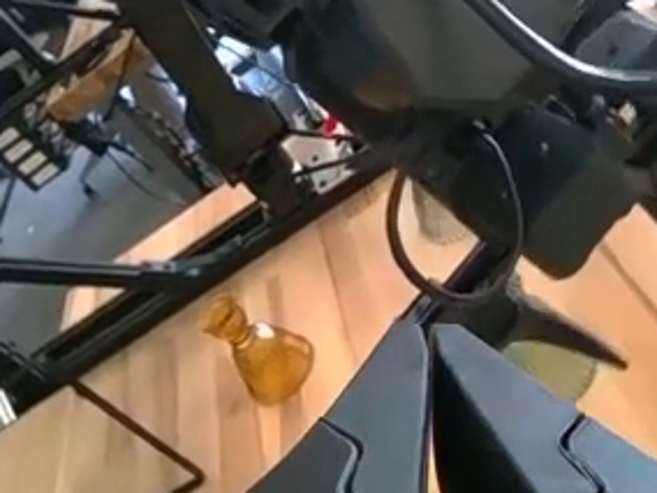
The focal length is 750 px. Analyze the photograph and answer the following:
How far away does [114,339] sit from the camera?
0.855m

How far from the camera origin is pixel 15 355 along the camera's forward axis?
0.822 m

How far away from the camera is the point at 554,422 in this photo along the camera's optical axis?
0.242ft

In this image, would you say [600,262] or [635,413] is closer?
[635,413]

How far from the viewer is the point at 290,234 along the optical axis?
0.804 meters

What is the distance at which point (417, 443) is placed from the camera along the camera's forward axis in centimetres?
7.0

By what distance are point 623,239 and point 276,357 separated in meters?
0.293

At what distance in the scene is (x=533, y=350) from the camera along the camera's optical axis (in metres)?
0.494

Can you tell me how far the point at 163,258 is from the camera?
90.1cm

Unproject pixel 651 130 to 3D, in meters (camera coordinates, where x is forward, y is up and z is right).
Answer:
(0.296, 0.047, 0.130)

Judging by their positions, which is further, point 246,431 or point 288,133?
point 288,133

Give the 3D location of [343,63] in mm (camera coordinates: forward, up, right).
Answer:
(283, 69, 6)

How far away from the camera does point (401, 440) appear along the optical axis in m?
0.070

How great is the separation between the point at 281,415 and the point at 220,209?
0.345 m

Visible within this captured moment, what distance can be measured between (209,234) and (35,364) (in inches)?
9.24

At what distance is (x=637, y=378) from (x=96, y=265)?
0.553 meters

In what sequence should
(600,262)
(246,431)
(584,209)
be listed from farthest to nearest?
(246,431) > (600,262) > (584,209)

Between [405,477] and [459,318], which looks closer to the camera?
[405,477]

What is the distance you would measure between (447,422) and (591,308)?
464mm

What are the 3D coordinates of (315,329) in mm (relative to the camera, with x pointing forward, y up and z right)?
(681, -75, -10)

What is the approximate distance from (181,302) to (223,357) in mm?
122

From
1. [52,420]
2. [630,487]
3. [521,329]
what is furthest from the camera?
[52,420]

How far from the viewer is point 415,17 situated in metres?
0.243
